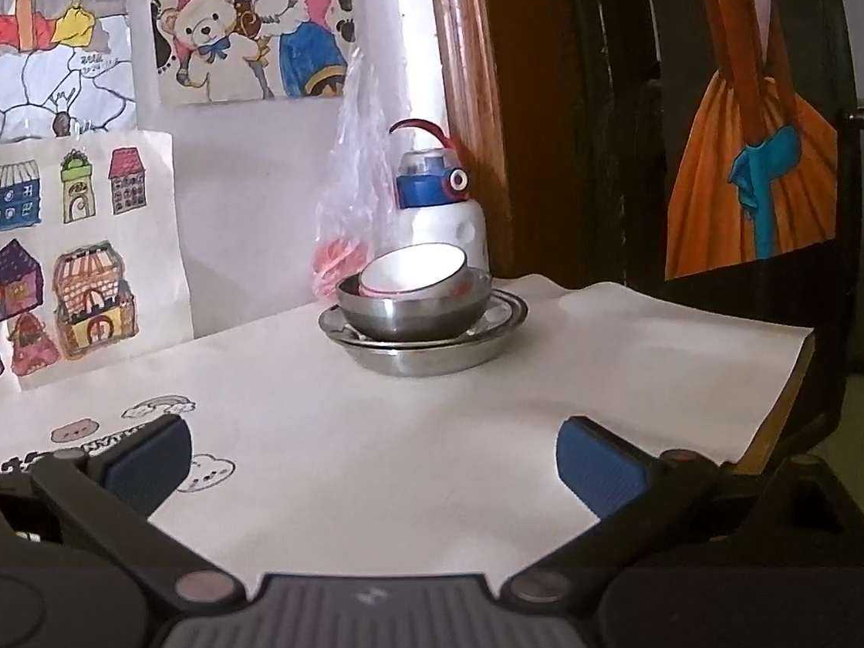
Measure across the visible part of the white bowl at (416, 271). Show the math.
True span ≈ 9.2 cm
Opposite edges: (359, 276), (467, 267)
Apparent span = √((467 − 359)² + (276 − 267)²) = 108 px
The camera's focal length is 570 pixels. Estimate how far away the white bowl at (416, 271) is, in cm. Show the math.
Distance from the camera = focal length × true span / apparent span = 570 × 9.2 / 108 = 48.6 cm
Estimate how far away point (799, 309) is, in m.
1.001
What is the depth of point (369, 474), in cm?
30.5
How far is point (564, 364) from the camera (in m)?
0.408
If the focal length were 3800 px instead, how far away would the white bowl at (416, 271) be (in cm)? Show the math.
Distance from the camera = focal length × true span / apparent span = 3800 × 9.2 / 108 = 323.7 cm
